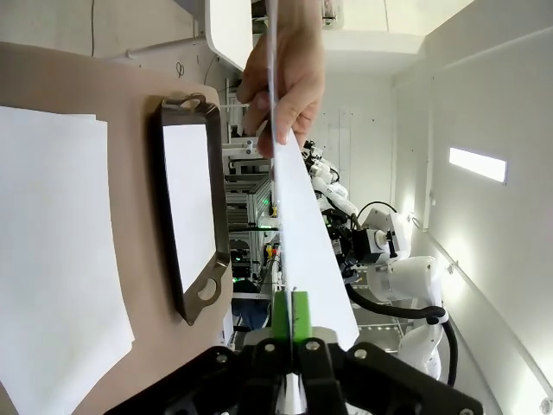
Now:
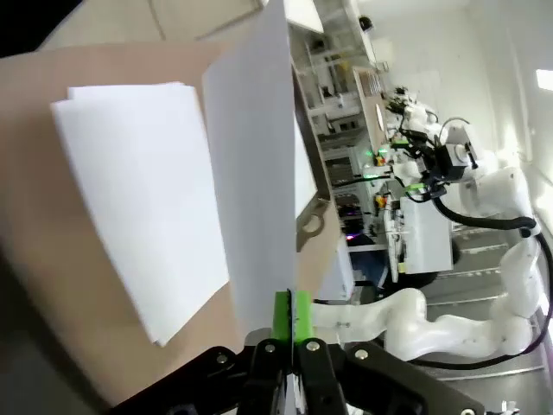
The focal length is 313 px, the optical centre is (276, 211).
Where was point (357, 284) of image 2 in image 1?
[235, 329]
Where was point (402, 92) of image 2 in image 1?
[309, 146]
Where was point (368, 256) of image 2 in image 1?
[250, 304]
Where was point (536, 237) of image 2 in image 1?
[442, 324]
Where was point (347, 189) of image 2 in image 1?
[239, 236]
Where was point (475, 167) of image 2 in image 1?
[394, 256]
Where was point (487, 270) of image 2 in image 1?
[369, 325]
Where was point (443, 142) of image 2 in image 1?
[362, 223]
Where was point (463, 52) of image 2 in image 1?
[378, 116]
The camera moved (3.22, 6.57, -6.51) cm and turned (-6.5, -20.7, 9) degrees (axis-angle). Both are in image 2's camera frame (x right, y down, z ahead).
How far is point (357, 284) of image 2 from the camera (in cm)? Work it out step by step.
Same point in image 1: (235, 329)
Lens distortion: too large to triangulate
Depth by eye ≈ 308.1 cm
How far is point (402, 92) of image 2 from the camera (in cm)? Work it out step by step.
Same point in image 1: (309, 146)
Lens distortion: too large to triangulate
Depth by eye ≈ 466.8 cm
